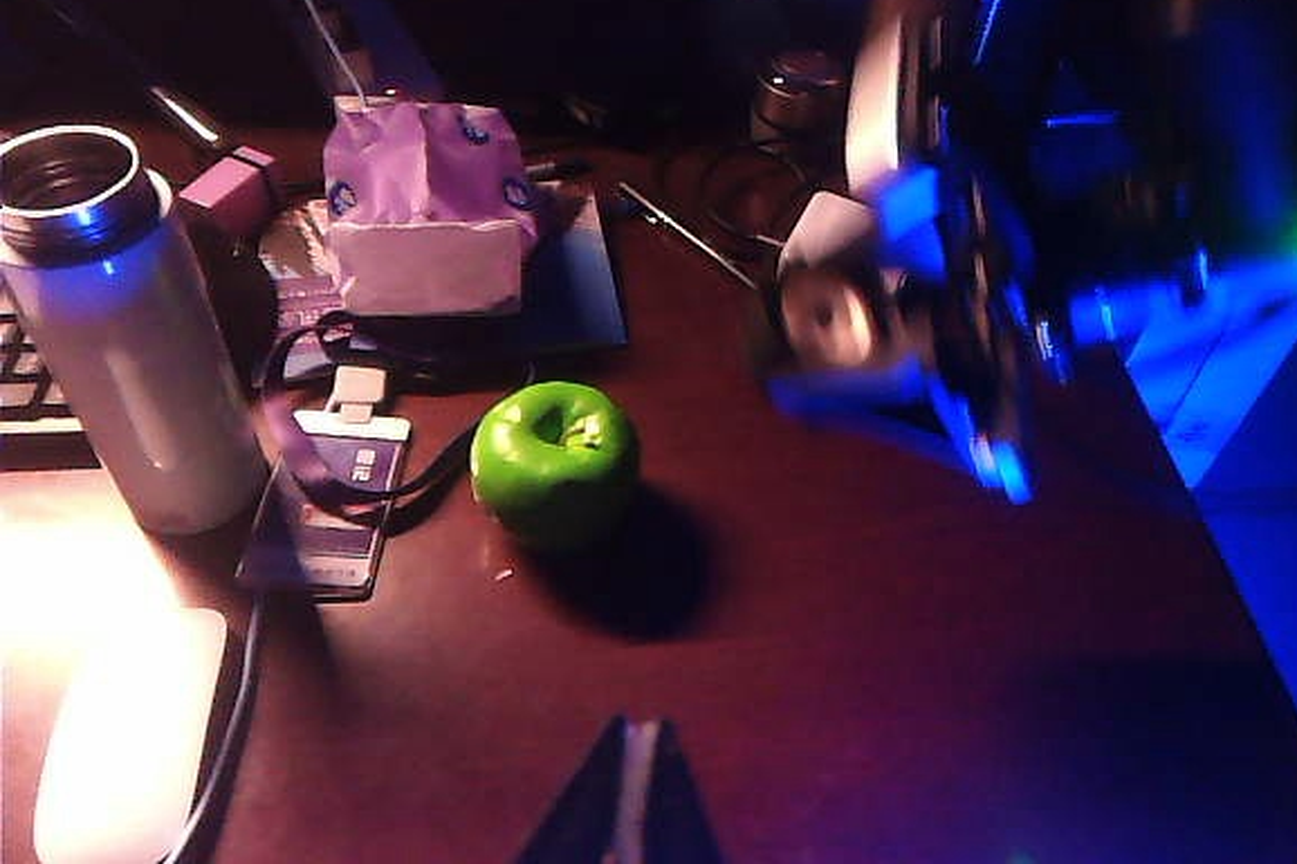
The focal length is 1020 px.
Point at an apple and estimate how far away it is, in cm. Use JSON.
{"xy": [553, 456], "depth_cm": 47.0}
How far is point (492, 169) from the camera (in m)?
0.62
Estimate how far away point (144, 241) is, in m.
0.39
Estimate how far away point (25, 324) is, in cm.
40.3
